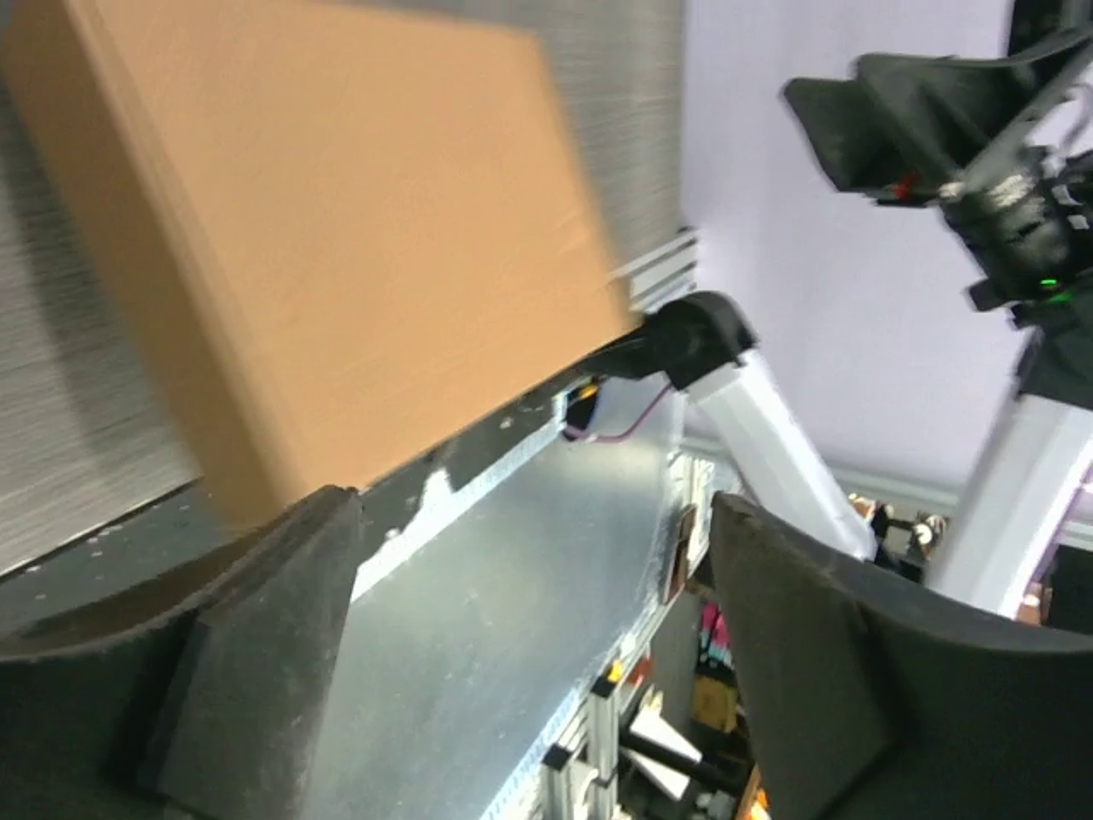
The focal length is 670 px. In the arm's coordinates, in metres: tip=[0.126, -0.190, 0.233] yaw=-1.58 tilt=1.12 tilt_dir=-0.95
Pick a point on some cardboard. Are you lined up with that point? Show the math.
Cardboard: at (332, 205)
Going straight down, the gripper lands at: (44, 367)
Gap right in the image: about 0.073 m
Gap up in the image: about 0.059 m
Image right, in the arm's axes = (cos(yaw), sin(yaw)) = (cos(-1.58), sin(-1.58)) = (-0.009, -1.000)
Image up, in the arm's axes = (-sin(yaw), cos(yaw)) = (1.000, -0.009)
Move = gap right * image right + gap up * image up = 0.073 * (-0.009, -1.000) + 0.059 * (1.000, -0.009) = (0.058, -0.074) m
Target = tip + move = (0.126, -0.190) + (0.058, -0.074) = (0.184, -0.264) m
Length of the move = sqrt(0.058^2 + (-0.074)^2) = 0.094 m
Lined up (within 0.02 m)? 0.094 >= 0.02, so no
